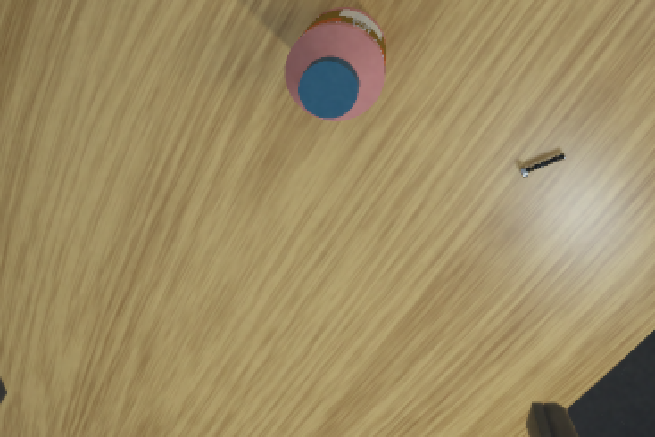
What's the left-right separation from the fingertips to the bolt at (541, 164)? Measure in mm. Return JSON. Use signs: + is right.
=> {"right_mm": 147}
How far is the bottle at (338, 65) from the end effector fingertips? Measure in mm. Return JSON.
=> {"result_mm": 206}
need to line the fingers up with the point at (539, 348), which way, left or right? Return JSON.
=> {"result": "right"}
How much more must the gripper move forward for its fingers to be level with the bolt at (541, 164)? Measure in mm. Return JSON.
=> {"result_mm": 315}
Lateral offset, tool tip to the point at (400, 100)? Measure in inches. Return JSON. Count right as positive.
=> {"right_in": 1.6}
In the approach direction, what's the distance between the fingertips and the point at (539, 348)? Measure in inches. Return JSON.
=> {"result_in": 12.9}
